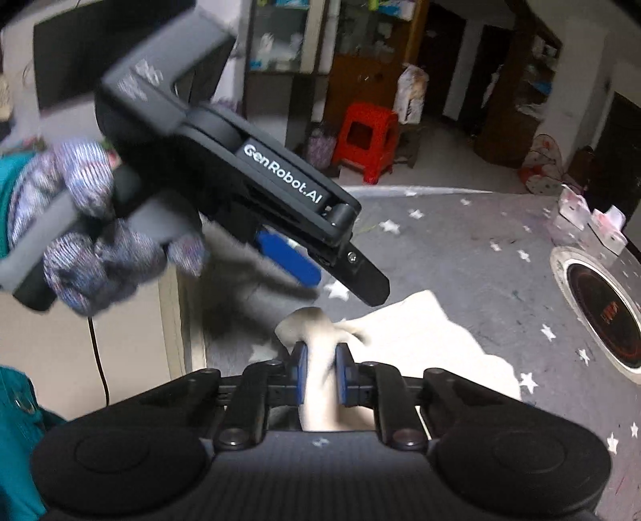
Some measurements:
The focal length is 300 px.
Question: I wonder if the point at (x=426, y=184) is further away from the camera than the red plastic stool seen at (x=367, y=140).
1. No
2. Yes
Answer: 2

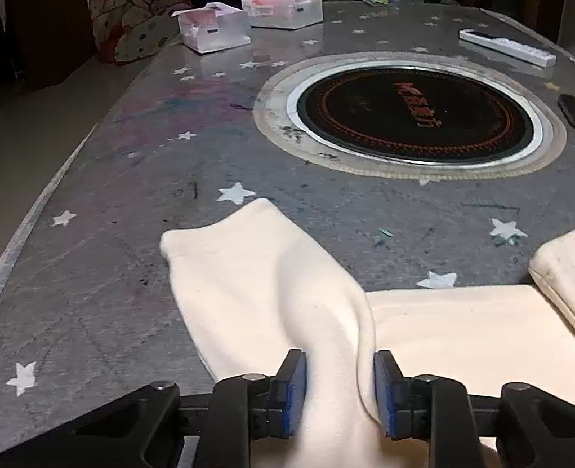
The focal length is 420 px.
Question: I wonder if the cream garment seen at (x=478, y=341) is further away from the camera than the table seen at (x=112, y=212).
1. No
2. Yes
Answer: 1

